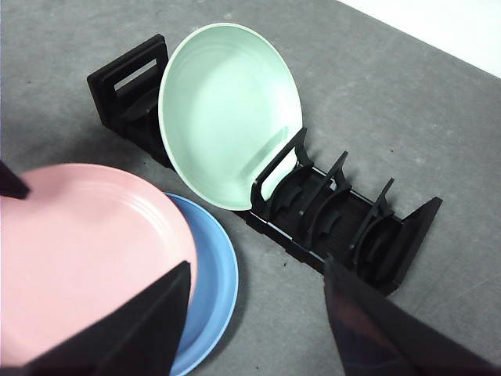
* **the pink plate seen at [79, 259] lateral position vs fingertips:** 15.8 centimetres left.
* **approach-axis distance from the gripper tips to the pink plate seen at [79, 259]:** 16.7 centimetres.
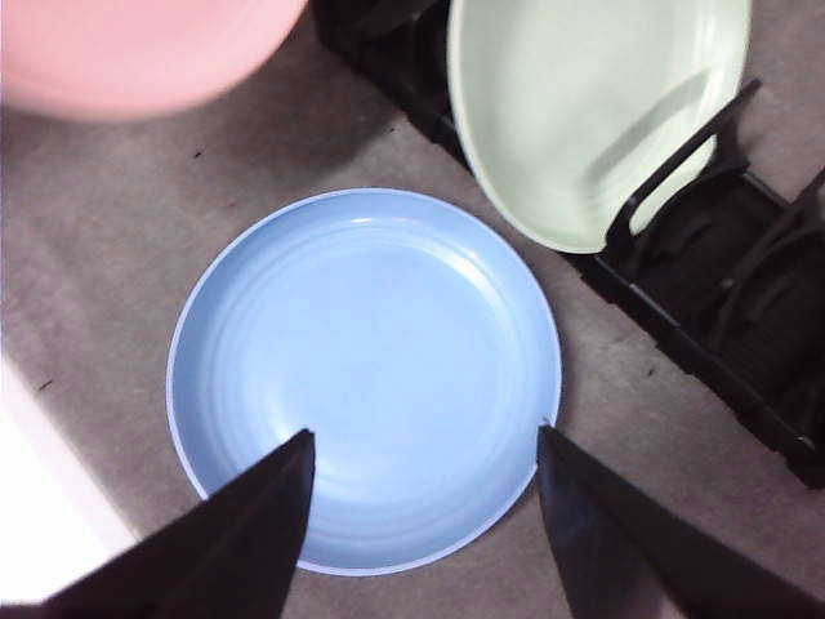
* **the blue plate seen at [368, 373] lateral position vs fingertips:** 3.0 centimetres left.
* **approach-axis distance from the gripper tips to the blue plate:** 17.8 centimetres.
